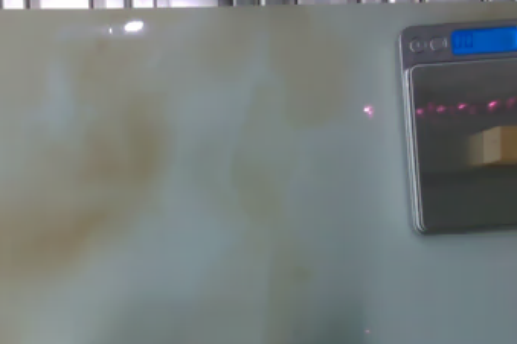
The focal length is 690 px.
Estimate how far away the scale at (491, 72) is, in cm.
40.9
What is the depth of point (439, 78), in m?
0.407
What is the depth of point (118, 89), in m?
0.417
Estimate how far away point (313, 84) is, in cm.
41.8
